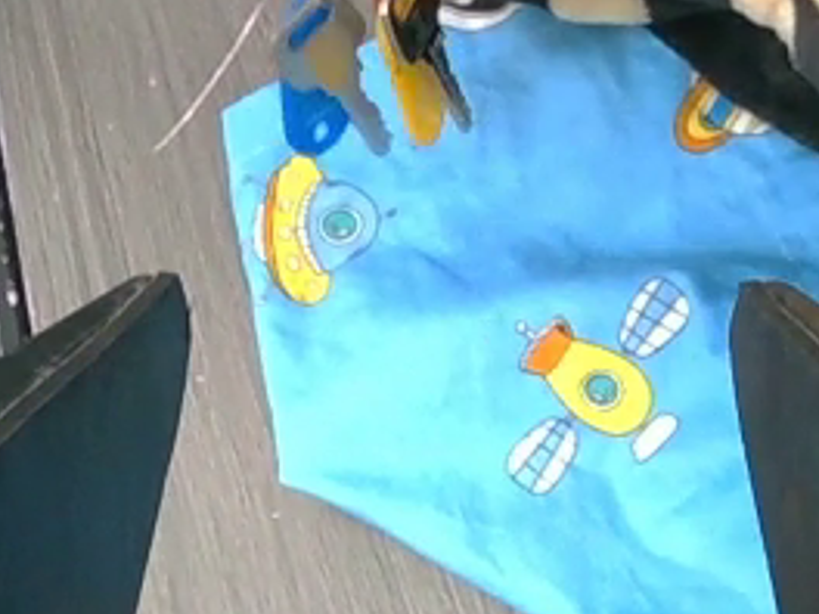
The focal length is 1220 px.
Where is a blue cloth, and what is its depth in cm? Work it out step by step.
Position in the image: (494, 308)
Opposite edges: (438, 559), (748, 122)
Size in the image = √((748 − 438)² + (559 − 122)²) = 536 px
Real size ≈ 15.9 cm
Depth = focal length × real size / size in the image = 1220 × 15.9 / 536 = 36.2 cm
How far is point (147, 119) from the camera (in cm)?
46.1
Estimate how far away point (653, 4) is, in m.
0.357
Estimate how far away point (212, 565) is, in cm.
37.3
